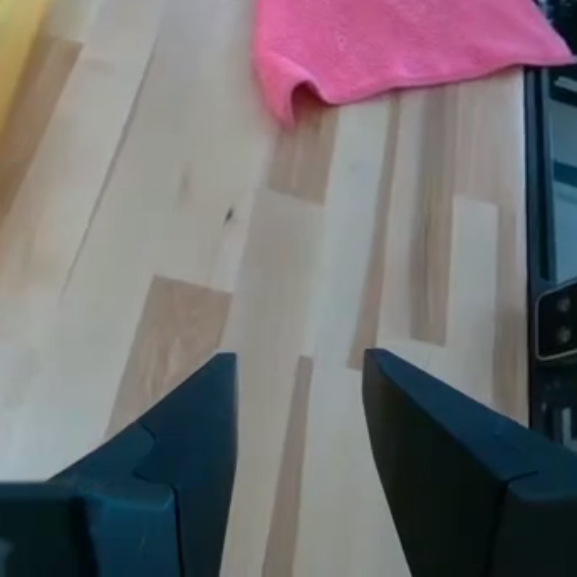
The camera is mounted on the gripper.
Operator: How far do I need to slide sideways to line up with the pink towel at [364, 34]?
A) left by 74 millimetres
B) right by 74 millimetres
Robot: B
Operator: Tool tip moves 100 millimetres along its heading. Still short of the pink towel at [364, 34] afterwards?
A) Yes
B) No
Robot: A
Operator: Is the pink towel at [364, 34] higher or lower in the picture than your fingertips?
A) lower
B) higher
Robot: B
